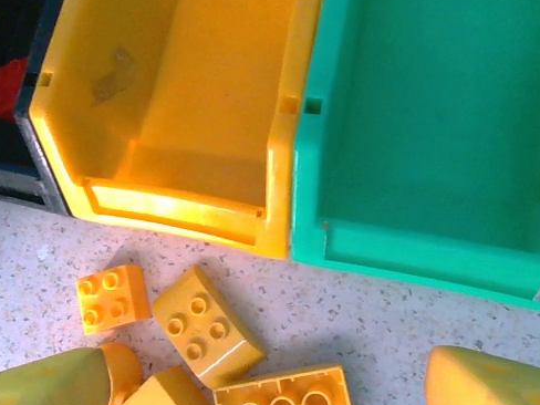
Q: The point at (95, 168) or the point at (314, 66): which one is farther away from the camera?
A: The point at (95, 168)
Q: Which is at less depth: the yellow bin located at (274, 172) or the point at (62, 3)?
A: The yellow bin located at (274, 172)
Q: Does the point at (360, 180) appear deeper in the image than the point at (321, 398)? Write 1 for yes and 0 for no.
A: 1
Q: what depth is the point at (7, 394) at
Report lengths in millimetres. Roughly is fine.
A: 68 mm
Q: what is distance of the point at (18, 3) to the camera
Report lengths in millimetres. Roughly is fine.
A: 303 mm
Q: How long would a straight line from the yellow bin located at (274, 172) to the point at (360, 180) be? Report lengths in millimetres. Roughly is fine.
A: 73 mm
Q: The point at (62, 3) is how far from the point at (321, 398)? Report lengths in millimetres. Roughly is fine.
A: 223 mm
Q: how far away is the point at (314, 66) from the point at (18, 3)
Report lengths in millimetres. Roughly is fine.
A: 254 mm
